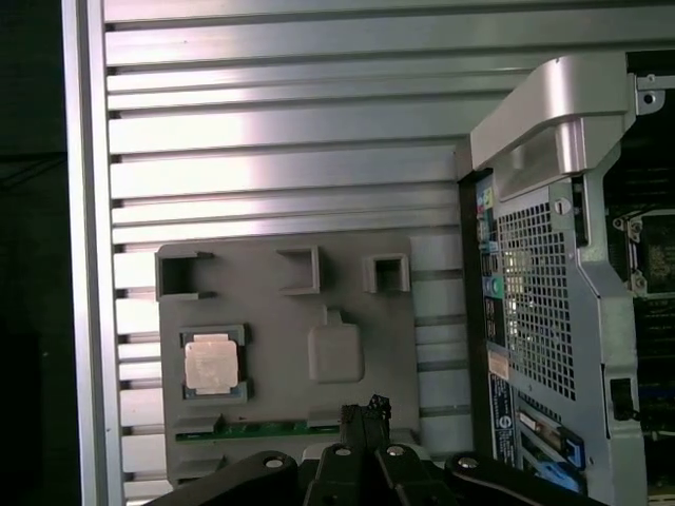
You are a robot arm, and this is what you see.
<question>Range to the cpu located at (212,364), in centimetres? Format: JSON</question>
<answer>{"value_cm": 34.1}</answer>
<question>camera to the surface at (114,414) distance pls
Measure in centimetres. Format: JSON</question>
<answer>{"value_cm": 36.1}</answer>
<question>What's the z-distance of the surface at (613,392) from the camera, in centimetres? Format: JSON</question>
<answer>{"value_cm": 19.7}</answer>
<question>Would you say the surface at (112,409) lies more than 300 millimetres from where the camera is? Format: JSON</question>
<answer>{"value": true}</answer>
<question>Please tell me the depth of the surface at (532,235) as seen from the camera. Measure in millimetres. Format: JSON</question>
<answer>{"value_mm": 261}</answer>
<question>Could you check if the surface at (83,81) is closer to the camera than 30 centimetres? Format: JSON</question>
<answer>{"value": false}</answer>
